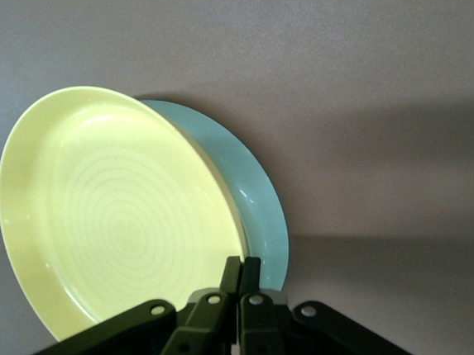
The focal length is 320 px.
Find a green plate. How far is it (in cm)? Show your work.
Pixel: (257, 201)
Edges: (184, 106), (287, 267)
Apparent size = √((287 − 184)² + (267 − 106)²) = 191 px
Actual size ≈ 11.4 cm
Distance = focal length × actual size / apparent size = 320 × 11.4 / 191 = 19.1 cm
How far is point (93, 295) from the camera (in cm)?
23.1
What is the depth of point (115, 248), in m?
0.218
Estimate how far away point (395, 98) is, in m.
0.157
